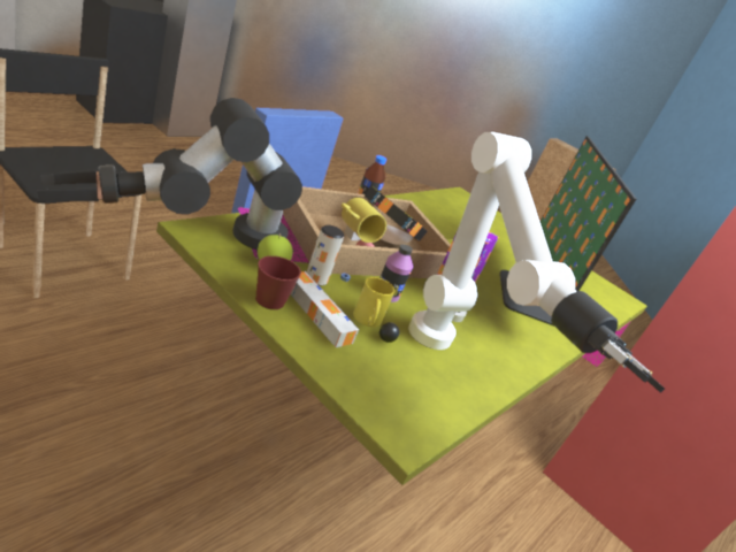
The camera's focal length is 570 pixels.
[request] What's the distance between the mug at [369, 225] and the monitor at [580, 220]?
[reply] Approximately 0.53 m.
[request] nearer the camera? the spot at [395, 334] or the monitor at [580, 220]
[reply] The spot at [395, 334].
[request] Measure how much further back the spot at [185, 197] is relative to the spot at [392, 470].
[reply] Just about 0.22 m.
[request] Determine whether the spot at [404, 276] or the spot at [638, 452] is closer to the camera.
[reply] I'd say the spot at [404, 276].
